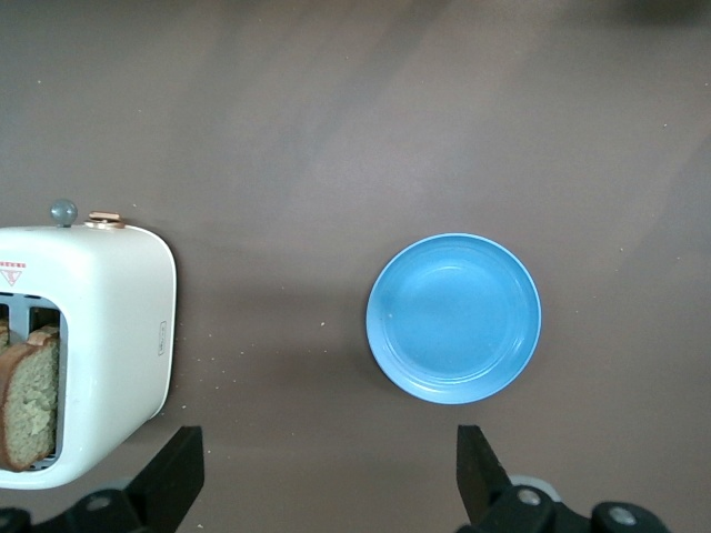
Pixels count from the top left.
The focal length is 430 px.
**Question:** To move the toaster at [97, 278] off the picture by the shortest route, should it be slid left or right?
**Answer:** left

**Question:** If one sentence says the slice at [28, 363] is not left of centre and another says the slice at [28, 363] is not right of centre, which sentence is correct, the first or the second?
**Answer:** the second

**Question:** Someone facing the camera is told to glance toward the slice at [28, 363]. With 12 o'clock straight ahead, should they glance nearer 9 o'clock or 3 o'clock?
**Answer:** 3 o'clock

